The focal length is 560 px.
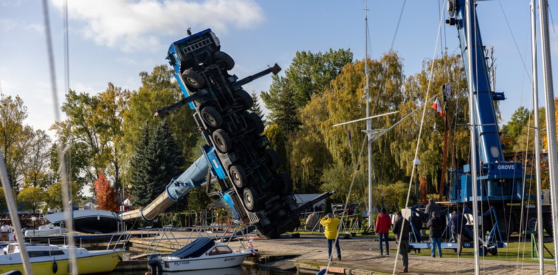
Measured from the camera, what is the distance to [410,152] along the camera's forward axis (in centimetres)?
3778

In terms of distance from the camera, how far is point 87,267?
67.4 feet

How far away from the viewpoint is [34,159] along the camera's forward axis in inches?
2132

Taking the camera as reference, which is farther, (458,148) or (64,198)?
(458,148)

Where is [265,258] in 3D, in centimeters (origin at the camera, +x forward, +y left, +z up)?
(2056, 50, -447)

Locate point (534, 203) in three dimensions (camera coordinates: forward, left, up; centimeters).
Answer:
(2409, -1104, -286)

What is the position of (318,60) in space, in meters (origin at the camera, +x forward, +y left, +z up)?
(65.81, -4.66, 9.13)

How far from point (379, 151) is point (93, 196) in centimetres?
4001

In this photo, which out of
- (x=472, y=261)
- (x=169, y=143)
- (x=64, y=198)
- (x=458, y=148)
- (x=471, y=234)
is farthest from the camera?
(x=169, y=143)

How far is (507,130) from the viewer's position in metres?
66.2

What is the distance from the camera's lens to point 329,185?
1559 inches

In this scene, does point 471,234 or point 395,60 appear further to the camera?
point 395,60

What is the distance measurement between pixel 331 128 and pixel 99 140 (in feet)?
103

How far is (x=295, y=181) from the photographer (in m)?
48.4

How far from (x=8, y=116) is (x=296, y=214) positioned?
1454 inches

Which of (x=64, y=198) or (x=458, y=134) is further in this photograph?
(x=458, y=134)

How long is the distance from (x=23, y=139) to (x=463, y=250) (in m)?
44.1

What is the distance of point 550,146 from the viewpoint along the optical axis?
925 cm

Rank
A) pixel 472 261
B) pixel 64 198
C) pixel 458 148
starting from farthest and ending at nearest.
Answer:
pixel 458 148 > pixel 472 261 > pixel 64 198

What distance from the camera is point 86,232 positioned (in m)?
38.3

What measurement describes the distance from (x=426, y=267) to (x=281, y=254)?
269 inches

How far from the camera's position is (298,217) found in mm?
24922

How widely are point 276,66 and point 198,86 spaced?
3.48 meters
